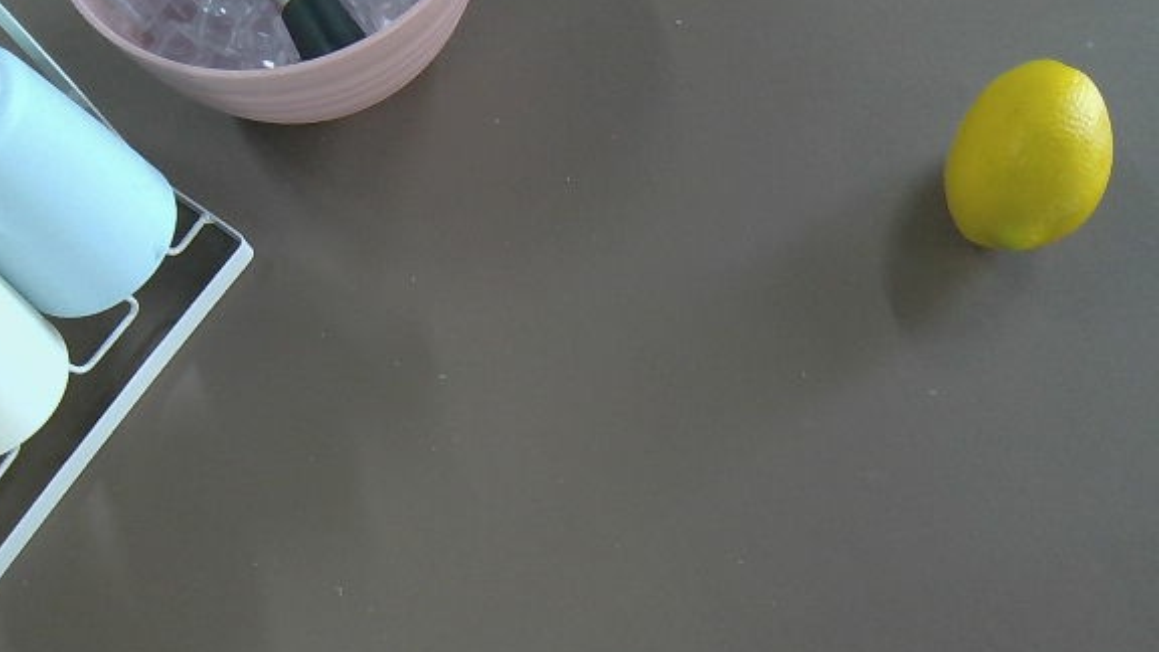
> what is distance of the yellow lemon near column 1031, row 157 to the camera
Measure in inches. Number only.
15.3
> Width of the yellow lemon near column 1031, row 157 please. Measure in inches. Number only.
2.6
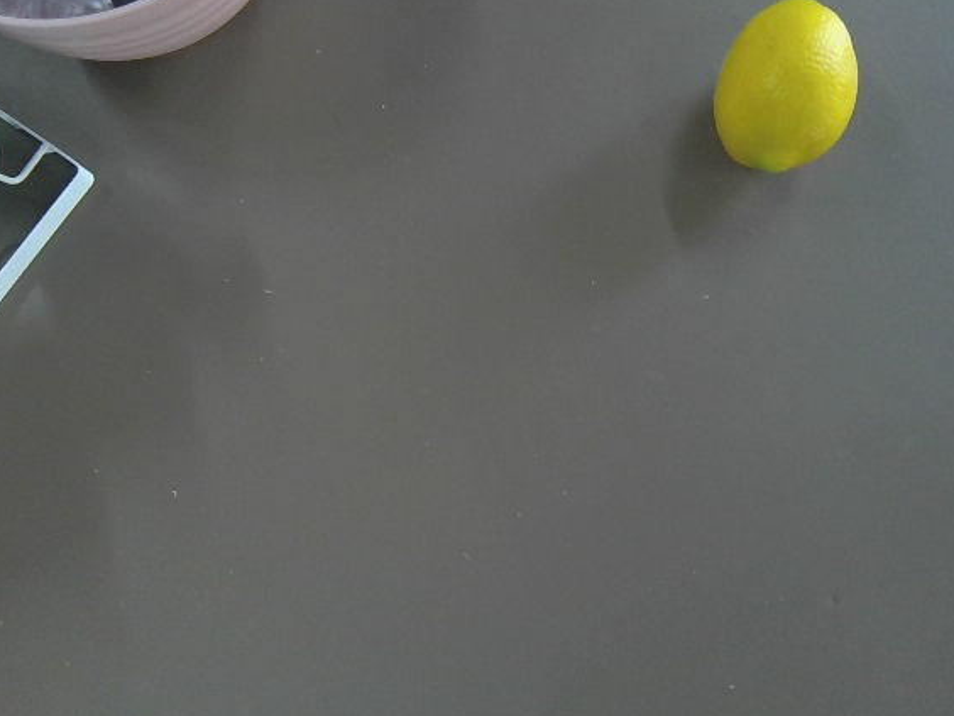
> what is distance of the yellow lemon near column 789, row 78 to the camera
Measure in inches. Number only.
14.3
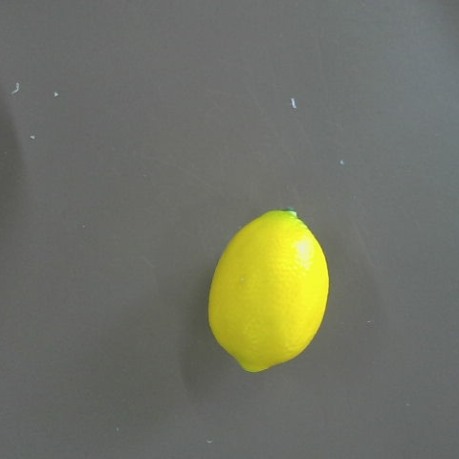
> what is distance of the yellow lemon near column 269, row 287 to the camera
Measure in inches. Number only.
9.0
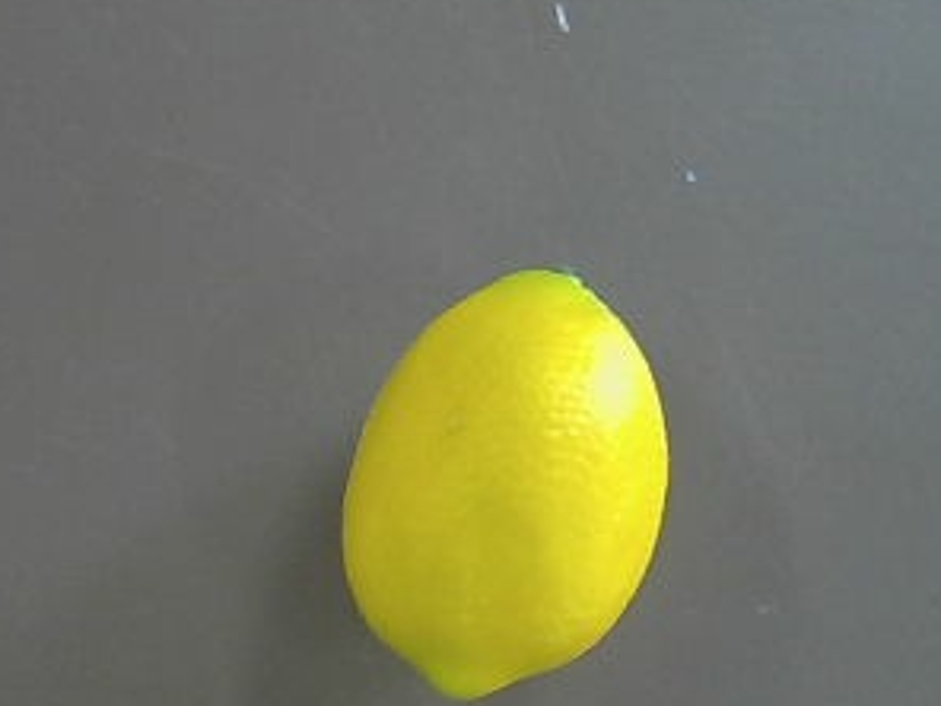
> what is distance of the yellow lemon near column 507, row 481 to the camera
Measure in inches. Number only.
11.3
